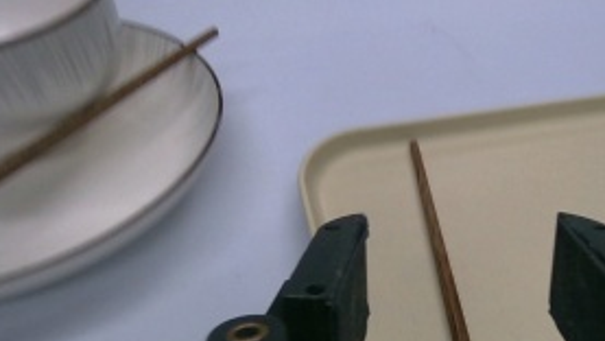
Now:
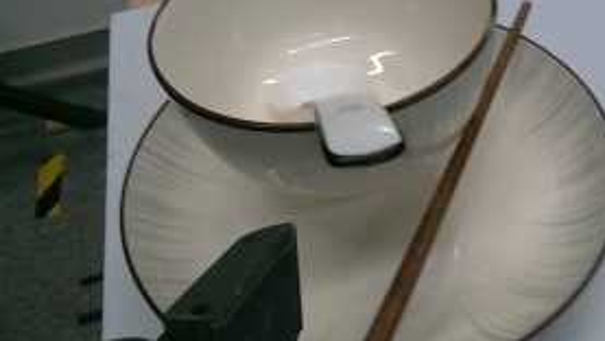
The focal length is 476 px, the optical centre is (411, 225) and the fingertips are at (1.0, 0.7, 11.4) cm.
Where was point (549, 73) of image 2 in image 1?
[206, 90]
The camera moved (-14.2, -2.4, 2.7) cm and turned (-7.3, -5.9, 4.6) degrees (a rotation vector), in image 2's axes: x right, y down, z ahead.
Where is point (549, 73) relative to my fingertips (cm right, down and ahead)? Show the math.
Match in image 1: (206, 90)
Lens distortion: small
Corrected for the turn = (206, 90) rotated by (7.3, 5.9, -4.6) degrees = (242, 44)
Shift in x = 242 - 549 = -307 px
Pixels from centre = 242 - 411 = -169 px
Depth = (focal length * move right - pixels from centre * move ahead) / shift = (476 * (-14.2) - (-169) * 2.7) / (-307) = (-6759.2 - (-456.3)) / (-307) = -6302.9 / (-307) = 20.5 cm
Right of the camera = (x - centre x) * depth / focal length = (549 - 411) * 20.5 / 476 = 5.9 cm
Down from the camera = (y - centre y) * depth / focal length = (73 - 225) * 20.5 / 476 = -6.5 cm
Offset = (right, down, depth) - fingertips = (5.9, -6.5, 20.5) - (1.0, 0.7, 11.4) = (4.9, -7.2, 9.1) cm
Is that point where the fingertips would close? no
